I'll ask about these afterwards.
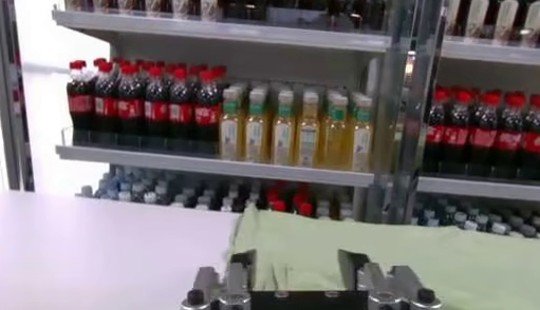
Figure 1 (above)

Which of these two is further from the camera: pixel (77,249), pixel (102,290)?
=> Farther: pixel (77,249)
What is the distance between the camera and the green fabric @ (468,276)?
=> 12.7 inches.
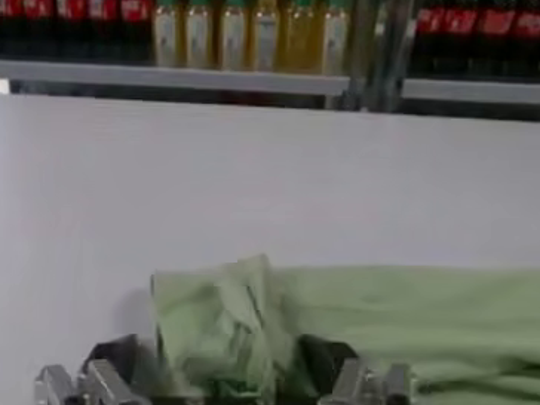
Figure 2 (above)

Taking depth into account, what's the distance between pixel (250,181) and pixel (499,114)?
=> About 47.5 inches, straight-line.
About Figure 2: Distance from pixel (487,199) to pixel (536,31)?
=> ~34.0 inches
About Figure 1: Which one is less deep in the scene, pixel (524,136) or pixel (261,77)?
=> Pixel (524,136) is in front.
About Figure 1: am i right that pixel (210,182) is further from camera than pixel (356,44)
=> Yes
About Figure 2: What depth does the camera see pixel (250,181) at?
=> Approximately 16.4 inches.
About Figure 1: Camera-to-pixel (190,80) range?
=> Somewhere near 38.1 inches.
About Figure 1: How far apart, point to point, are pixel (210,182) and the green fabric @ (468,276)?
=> I get 38.7 inches.
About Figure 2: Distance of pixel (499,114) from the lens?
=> Pixel (499,114) sits about 56.3 inches away.
